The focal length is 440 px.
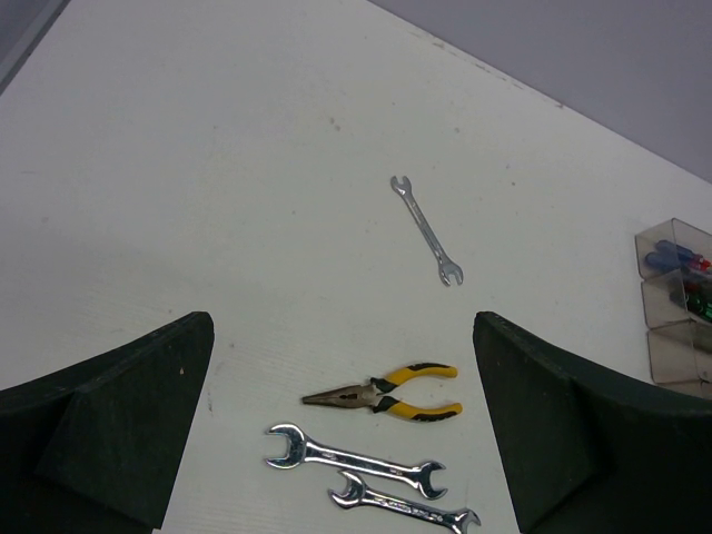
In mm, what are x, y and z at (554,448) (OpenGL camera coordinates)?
(41, -37, -89)

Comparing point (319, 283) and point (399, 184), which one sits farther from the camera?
point (399, 184)

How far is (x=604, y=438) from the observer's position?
7.1 cm

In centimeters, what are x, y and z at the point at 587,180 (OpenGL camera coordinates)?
(35.3, 14.2, -66.4)

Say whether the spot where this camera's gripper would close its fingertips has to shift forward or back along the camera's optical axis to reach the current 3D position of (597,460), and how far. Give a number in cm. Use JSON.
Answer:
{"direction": "back", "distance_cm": 7.6}

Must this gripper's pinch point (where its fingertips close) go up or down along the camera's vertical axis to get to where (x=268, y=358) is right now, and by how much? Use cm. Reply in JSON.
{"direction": "down", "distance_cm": 6.2}

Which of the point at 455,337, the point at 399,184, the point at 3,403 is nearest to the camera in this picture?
the point at 3,403

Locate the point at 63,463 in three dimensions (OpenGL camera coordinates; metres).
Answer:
(-0.052, -0.033, -0.075)

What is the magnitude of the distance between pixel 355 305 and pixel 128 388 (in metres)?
0.356

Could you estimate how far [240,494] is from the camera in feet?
1.166

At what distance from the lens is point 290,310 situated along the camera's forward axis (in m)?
0.420

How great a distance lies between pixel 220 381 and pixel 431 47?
539mm

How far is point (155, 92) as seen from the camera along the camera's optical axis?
1.448 feet

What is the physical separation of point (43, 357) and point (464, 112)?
1.838ft

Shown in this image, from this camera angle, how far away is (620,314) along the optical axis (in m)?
0.594

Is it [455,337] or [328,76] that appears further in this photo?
[328,76]

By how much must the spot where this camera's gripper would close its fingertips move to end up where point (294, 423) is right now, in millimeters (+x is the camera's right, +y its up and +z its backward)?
(-52, -118, -239)

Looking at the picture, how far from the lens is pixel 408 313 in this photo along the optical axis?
46.9 centimetres

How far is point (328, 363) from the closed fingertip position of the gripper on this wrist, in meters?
0.278

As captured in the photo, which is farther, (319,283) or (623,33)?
(623,33)

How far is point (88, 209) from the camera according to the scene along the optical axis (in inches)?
15.02

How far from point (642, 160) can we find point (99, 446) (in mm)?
878

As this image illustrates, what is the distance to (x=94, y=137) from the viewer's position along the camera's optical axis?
0.403 m

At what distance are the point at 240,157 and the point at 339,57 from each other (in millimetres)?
209

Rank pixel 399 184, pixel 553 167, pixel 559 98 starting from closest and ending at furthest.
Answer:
pixel 399 184 < pixel 553 167 < pixel 559 98

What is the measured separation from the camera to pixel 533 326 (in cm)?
52.8

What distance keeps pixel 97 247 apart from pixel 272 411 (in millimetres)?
209
